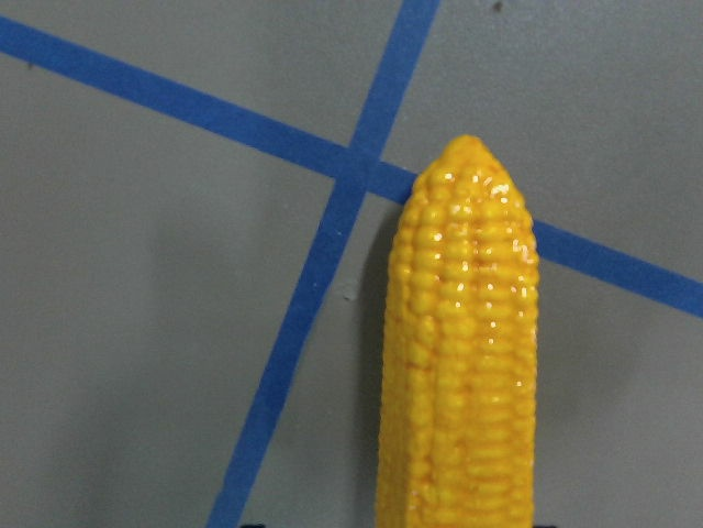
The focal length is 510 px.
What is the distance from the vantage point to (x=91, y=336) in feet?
0.528

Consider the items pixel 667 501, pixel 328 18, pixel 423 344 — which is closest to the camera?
pixel 423 344

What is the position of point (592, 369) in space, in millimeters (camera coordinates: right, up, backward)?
(75, -33, -158)

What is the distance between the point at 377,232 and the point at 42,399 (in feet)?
0.400

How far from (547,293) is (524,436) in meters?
0.049

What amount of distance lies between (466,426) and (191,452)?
0.095 metres

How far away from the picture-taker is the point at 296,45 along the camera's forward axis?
0.478 feet

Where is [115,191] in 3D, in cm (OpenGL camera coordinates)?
(-7.1, 2.1, -15.3)

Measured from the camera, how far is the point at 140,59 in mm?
147

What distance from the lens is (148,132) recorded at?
0.150 metres

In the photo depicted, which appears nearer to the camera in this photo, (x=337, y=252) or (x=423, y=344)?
(x=423, y=344)

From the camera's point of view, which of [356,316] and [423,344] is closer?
[423,344]

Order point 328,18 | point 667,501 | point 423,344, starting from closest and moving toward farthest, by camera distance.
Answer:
point 423,344 → point 328,18 → point 667,501

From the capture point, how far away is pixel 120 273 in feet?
0.516

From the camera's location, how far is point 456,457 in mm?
121

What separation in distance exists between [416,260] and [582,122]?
69mm

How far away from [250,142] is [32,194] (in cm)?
6.9

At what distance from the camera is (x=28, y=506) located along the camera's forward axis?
17.1 centimetres

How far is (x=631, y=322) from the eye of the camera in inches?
6.13

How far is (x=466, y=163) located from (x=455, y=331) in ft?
0.135

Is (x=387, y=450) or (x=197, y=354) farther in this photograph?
(x=197, y=354)

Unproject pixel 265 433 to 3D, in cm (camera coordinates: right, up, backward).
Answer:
(-2.8, -5.6, -16.4)

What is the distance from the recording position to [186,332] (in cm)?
16.0
